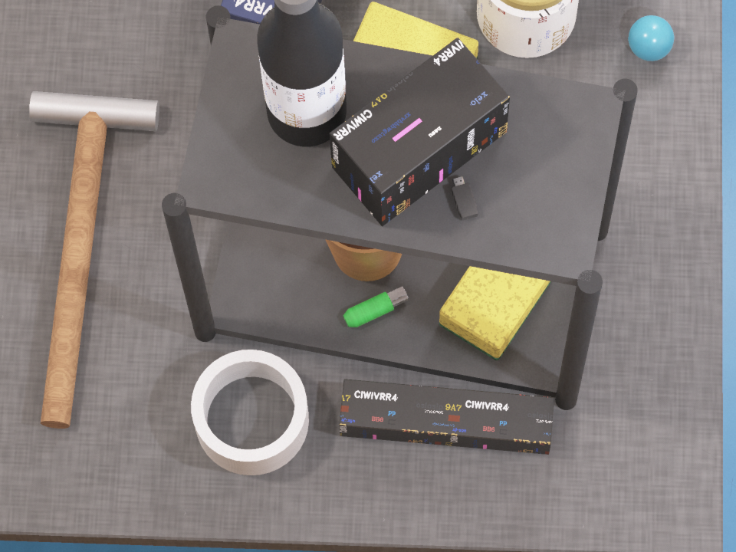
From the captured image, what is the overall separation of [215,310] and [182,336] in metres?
0.038

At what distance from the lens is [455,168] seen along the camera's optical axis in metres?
2.056

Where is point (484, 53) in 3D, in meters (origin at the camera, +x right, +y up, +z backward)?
(0.102, 0.196, -2.445)

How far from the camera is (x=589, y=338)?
2.153 metres

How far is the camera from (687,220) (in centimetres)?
239.5

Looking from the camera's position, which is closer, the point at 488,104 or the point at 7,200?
the point at 488,104

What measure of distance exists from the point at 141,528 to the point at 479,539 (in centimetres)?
28.2

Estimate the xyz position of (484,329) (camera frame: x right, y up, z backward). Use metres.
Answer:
(0.097, -0.044, -2.311)

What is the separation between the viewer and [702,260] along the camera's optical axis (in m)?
2.383

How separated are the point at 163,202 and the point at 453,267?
38.5 centimetres

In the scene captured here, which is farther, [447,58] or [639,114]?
[639,114]

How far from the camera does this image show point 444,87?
2.003 metres

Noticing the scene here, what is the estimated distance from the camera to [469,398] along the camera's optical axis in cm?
231.1

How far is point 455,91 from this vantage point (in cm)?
200.2

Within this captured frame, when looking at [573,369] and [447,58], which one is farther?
[573,369]

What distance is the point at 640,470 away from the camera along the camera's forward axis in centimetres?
232.7

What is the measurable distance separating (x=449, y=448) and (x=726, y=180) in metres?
0.891
